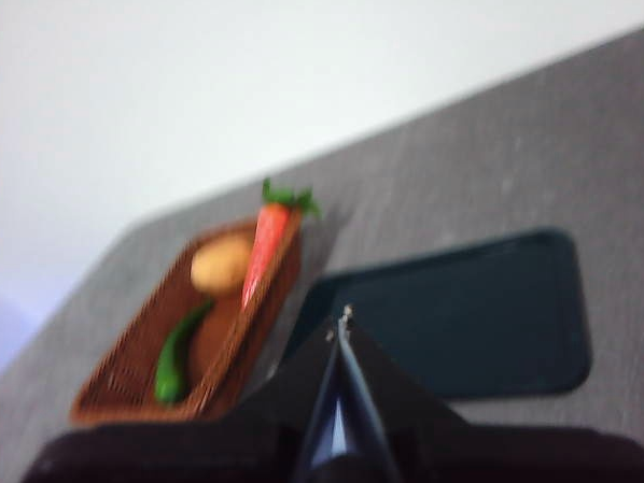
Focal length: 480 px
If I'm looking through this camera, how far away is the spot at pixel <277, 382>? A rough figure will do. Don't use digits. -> ninety-three millimetres
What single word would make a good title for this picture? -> Vegetables
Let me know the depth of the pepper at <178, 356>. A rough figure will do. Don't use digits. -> five hundred twenty-nine millimetres
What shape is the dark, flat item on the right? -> It is a rectangle with rounded corners.
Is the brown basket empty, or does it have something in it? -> The brown basket has a few items in it.
